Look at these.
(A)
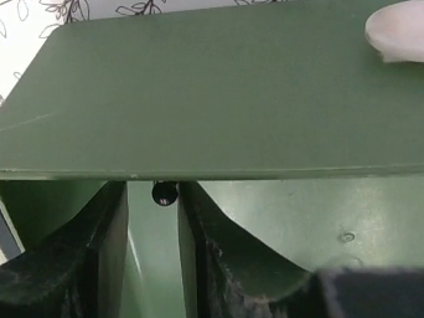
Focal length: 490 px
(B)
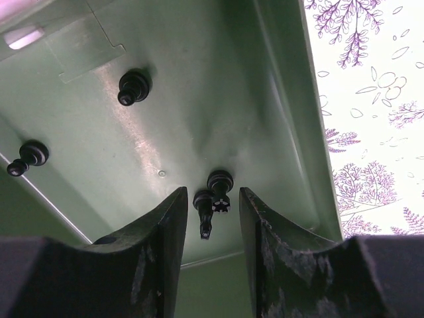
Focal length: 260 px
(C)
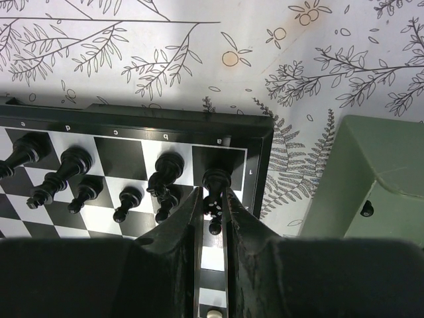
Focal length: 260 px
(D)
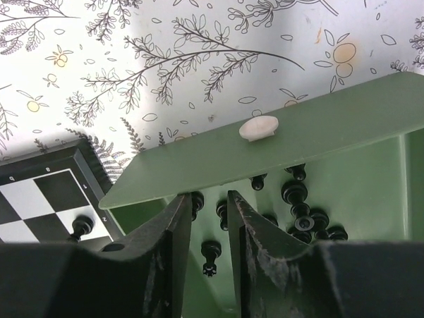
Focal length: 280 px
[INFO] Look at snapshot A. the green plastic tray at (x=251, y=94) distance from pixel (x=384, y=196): 3.9 inches.
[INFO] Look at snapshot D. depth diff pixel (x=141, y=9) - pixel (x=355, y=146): 1.6 inches.
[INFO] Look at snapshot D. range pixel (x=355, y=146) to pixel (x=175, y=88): 4.4 inches.
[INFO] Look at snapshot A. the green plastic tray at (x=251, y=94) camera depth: 4.0 inches.
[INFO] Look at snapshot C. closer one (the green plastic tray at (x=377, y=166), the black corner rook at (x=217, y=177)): The green plastic tray.
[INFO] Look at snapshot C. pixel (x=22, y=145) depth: 6.5 inches.
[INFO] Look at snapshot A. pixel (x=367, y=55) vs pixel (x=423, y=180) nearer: Pixel (x=367, y=55).
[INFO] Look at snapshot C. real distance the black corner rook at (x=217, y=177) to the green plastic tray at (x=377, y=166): 3.3 inches.
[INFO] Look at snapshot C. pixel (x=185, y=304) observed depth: 2.8 inches.
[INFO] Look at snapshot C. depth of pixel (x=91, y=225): 8.4 inches.
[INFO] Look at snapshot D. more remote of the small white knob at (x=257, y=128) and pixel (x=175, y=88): Pixel (x=175, y=88).
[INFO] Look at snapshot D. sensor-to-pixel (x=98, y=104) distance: 7.4 inches.
